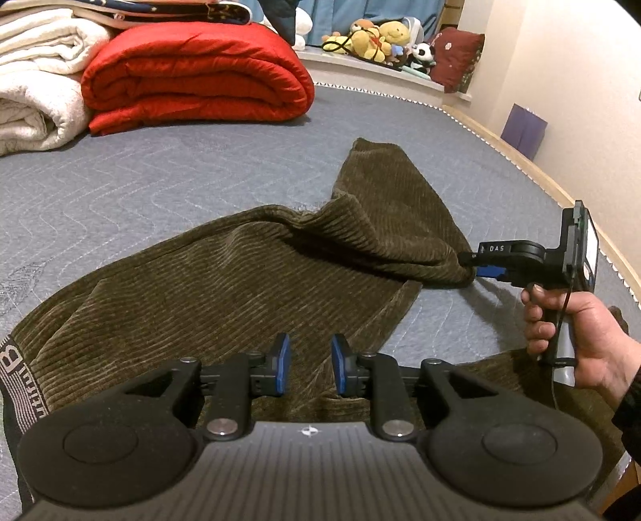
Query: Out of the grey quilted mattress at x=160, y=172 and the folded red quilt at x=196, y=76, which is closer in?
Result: grey quilted mattress
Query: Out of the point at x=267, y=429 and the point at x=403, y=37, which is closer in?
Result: point at x=267, y=429
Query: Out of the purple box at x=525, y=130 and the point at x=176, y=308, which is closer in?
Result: point at x=176, y=308
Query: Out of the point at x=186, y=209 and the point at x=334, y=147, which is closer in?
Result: point at x=186, y=209
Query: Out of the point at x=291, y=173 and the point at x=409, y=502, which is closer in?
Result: point at x=409, y=502
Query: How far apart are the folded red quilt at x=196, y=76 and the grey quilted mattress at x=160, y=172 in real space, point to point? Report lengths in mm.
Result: 277
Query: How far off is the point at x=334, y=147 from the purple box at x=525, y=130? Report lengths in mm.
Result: 1127
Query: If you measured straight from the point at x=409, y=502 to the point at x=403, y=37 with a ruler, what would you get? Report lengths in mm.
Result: 1711
